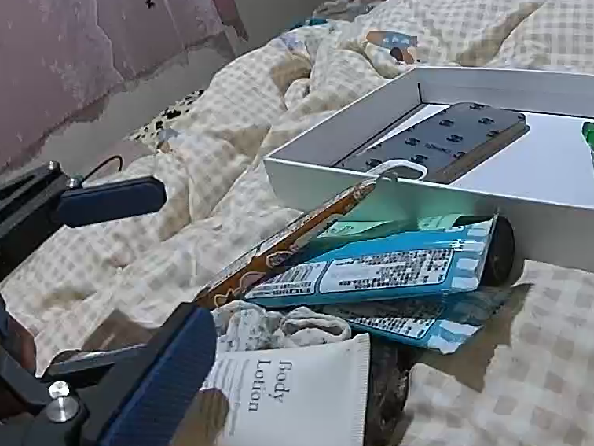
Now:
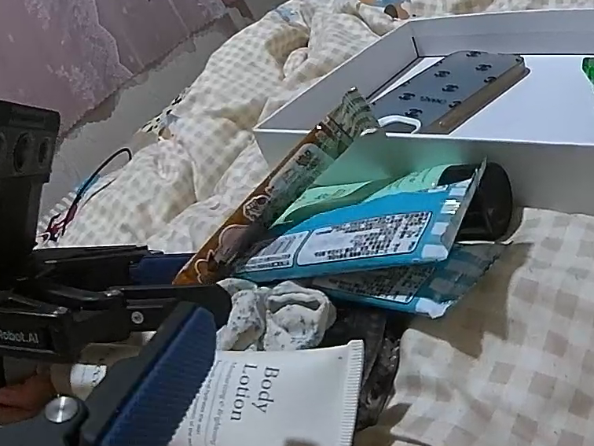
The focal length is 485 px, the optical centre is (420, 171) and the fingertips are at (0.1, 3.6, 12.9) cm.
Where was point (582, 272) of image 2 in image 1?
[579, 320]
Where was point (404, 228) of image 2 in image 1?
[429, 262]
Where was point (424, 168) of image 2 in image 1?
[437, 215]
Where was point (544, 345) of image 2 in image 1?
[544, 383]
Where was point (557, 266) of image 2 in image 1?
[557, 314]
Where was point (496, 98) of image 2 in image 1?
[497, 152]
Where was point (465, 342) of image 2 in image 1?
[471, 377]
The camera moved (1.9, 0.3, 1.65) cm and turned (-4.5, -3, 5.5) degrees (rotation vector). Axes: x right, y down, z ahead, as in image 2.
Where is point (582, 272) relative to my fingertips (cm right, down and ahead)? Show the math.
Match in image 1: (579, 320)
Lens distortion: too large to triangulate
Depth ≈ 15.1 cm
Right of the camera ≈ 5.4 cm
Down from the camera ≈ 3.3 cm
Offset = (right, down, depth) - fingertips = (5.4, 3.3, 15.1) - (0.1, 3.6, 12.9) = (5.3, -0.3, 2.2) cm
Between the fingers? no
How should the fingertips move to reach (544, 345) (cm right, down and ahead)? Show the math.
Match in image 1: (544, 383)
Lens distortion: too large to triangulate
Depth ≈ 13.5 cm
Right of the camera ≈ 3.7 cm
Down from the camera ≈ 5.2 cm
Offset = (right, down, depth) - fingertips = (3.7, 5.2, 13.5) - (0.1, 3.6, 12.9) = (3.6, 1.6, 0.6) cm
Between the fingers? maybe
